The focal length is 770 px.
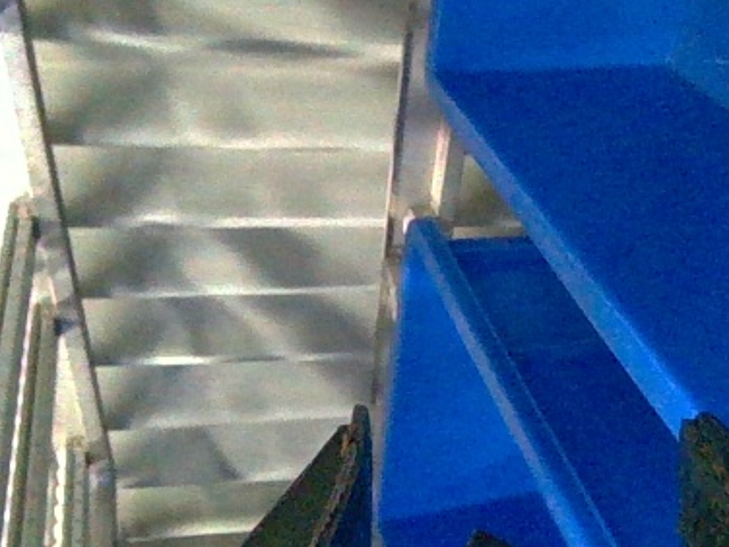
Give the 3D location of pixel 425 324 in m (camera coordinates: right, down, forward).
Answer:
(0.051, 0.042, 0.632)

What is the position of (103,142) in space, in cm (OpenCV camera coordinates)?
(-36.3, -18.5, 113.6)

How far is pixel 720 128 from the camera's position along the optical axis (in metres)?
0.45

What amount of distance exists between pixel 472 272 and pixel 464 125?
12.0cm

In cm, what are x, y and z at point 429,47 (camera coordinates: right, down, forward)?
(4.3, -14.9, 50.5)

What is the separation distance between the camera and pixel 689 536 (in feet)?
0.28

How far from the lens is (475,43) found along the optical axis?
0.50 meters

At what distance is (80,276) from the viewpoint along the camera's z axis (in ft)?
4.09

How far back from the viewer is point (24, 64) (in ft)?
3.26

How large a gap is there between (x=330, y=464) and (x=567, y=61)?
48.2 centimetres

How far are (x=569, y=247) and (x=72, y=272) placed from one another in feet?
3.24

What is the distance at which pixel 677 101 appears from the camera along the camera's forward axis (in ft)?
1.58

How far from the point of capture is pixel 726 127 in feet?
1.50

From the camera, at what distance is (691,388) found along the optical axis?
0.28m

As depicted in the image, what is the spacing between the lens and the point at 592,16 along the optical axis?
497 millimetres
